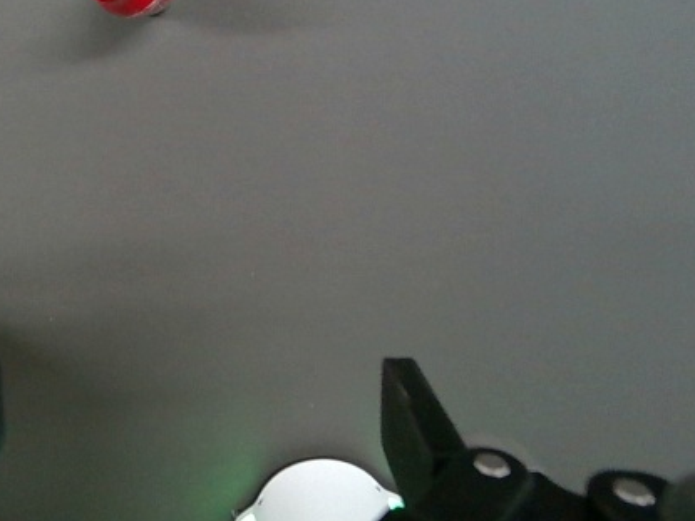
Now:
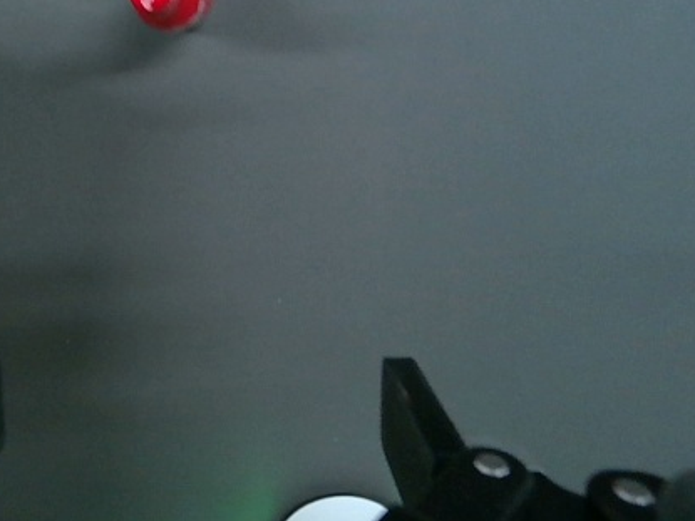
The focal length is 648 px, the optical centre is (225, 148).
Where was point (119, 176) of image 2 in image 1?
[93, 159]
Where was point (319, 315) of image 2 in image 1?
[290, 288]
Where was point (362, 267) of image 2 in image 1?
[330, 240]
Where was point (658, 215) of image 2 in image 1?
[615, 181]
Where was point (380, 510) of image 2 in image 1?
[355, 472]
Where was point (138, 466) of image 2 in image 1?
[122, 437]
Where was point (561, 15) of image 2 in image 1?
out of view
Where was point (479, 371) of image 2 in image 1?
[447, 336]
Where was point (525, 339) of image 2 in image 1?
[489, 305]
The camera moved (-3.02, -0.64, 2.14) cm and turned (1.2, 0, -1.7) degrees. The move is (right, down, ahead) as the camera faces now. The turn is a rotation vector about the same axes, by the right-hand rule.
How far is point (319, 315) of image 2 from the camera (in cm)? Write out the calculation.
Match in image 1: (290, 288)
Lens distortion: small
Without the rotation = (290, 288) rotated by (-1.2, 0, 1.7) degrees = (286, 304)
Parallax in x = 286 - 319 = -33 px
Pixels from centre = 286 - 225 = 61 px
Depth = (focal length * move right - pixels from centre * move ahead) / parallax = (648 * (-3.02) - 61 * 2.14) / (-33) = (-1956.96 - 130.54) / (-33) = -2087.5 / (-33) = 63.3 cm
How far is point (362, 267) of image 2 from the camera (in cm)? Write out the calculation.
Match in image 1: (330, 240)
Lens distortion: small
Without the rotation = (330, 240) rotated by (-1.2, 0, 1.7) degrees = (327, 257)
Parallax in x = 327 - 362 = -35 px
Pixels from centre = 327 - 225 = 102 px
Depth = (focal length * move right - pixels from centre * move ahead) / parallax = (648 * (-3.02) - 102 * 2.14) / (-35) = (-1956.96 - 218.28) / (-35) = -2175.24 / (-35) = 62.1 cm
